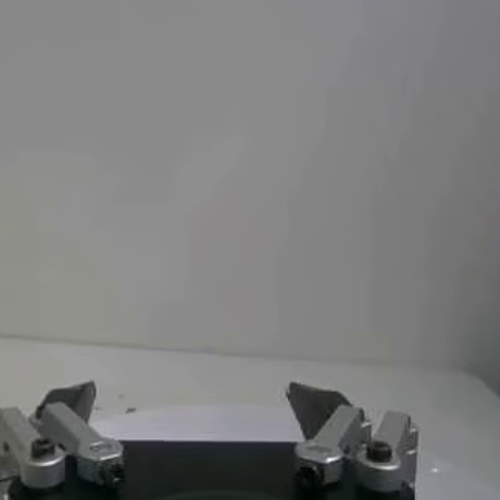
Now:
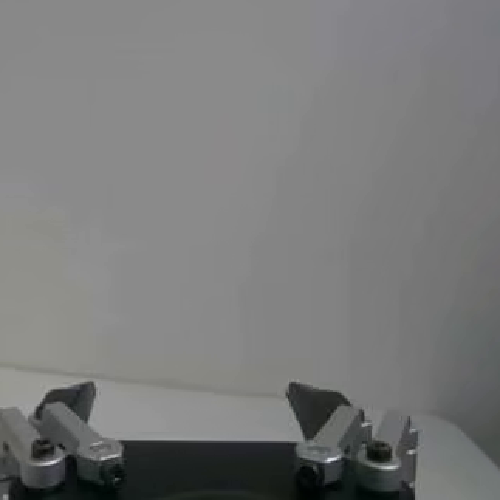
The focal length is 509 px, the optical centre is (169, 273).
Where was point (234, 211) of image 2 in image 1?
[265, 192]
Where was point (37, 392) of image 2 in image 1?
[93, 363]
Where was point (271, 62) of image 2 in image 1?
[294, 51]
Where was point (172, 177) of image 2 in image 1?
[206, 163]
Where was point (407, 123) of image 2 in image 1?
[426, 100]
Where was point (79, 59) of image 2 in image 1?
[116, 59]
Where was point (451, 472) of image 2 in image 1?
[473, 422]
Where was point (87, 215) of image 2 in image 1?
[130, 202]
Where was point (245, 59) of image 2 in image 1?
[270, 50]
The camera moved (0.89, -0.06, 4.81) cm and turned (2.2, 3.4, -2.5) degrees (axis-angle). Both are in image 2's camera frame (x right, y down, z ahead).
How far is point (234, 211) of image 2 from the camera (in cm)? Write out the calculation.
Match in image 1: (265, 192)
Lens distortion: small
Without the rotation = (265, 192) rotated by (-2.2, -3.4, 2.5) degrees = (237, 216)
Shift in y = 216 - 211 = 5 px, too small to triangulate
Depth ≈ 48.3 cm
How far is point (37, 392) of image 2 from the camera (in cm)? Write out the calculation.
Match in image 1: (93, 363)
Lens distortion: small
Without the rotation = (93, 363) rotated by (-2.2, -3.4, 2.5) degrees = (57, 380)
Shift in x = 57 - 37 = 20 px
Pixels from centre = 57 - 169 = -112 px
Depth = (focal length * move right - pixels from centre * move ahead) / shift = (509 * 0.89 - (-112) * 4.81) / 20 = (453.01 - (-538.72)) / 20 = 991.73 / 20 = 49.6 cm
